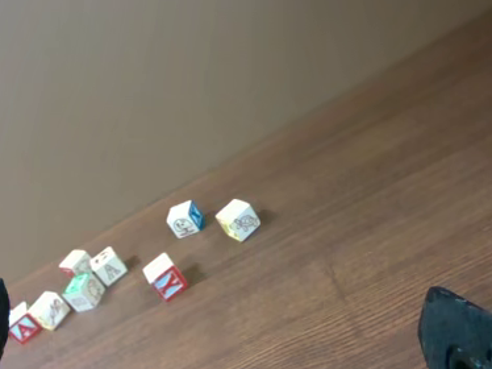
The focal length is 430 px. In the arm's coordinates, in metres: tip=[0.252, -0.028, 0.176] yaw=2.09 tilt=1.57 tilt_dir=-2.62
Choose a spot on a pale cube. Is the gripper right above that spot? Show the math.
Pale cube: at (184, 219)
Where the gripper would land: below the image
Gap right in the image ~ -0.137 m
Gap up in the image ~ 0.357 m
Image right, in the arm's axes = (cos(yaw), sin(yaw)) = (cos(2.09), sin(2.09)) = (-0.496, 0.868)
Image up, in the arm's axes = (-sin(yaw), cos(yaw)) = (-0.868, -0.496)
Move = gap right * image right + gap up * image up = -0.137 * (-0.496, 0.868) + 0.357 * (-0.868, -0.496) = (-0.242, -0.296) m
Goal = tip + move = (0.252, -0.028) + (-0.242, -0.296) = (0.010, -0.324) m
Distance to move = sqrt((-0.242)**2 + (-0.296)**2) = 0.382 m
Lined up (within 0.02 m)? 0.382 >= 0.02, so no
